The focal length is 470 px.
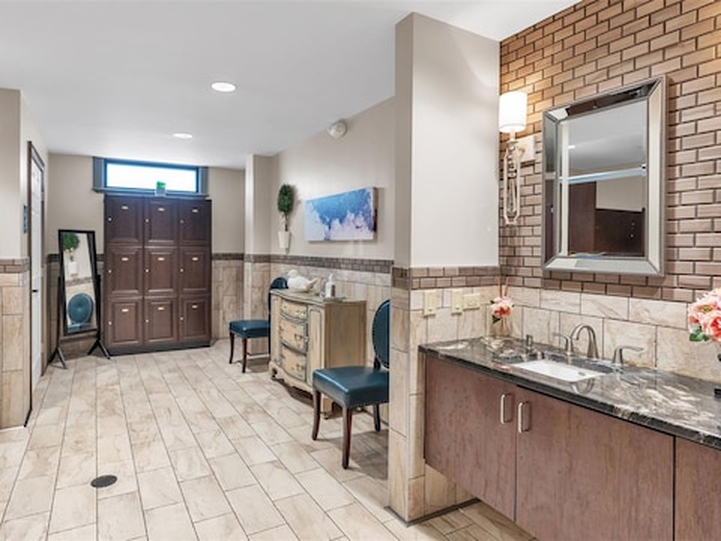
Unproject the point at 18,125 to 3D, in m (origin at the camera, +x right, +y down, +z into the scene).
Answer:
(-2.54, -1.08, 3.33)

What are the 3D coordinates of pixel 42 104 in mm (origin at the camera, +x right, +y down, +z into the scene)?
(-2599, -1357, 3675)

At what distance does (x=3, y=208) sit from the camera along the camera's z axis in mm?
3272

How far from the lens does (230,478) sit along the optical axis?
2.72m

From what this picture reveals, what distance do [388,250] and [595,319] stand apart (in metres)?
1.80

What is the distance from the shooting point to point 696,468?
1.36 metres

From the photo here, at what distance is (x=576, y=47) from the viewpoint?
228 centimetres

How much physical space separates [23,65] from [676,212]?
3727 millimetres

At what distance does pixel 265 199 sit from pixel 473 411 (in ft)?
14.5

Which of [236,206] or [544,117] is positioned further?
[236,206]

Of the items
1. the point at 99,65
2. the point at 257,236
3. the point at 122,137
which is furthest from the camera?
the point at 257,236

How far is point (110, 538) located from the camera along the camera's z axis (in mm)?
2124

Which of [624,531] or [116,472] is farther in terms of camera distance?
[116,472]

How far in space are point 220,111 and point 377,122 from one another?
1376 mm

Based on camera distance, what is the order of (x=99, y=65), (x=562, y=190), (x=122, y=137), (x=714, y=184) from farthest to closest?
(x=122, y=137) → (x=99, y=65) → (x=562, y=190) → (x=714, y=184)

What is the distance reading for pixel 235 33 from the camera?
254 cm

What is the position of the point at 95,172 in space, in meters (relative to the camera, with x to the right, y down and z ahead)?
(-3.43, -1.27, 5.84)

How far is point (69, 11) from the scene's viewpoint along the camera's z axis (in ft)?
7.41

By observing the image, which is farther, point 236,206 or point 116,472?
point 236,206

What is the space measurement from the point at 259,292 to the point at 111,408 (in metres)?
2.37

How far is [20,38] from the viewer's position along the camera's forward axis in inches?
99.6

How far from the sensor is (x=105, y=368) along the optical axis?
5.02 metres

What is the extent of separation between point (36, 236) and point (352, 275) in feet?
10.2
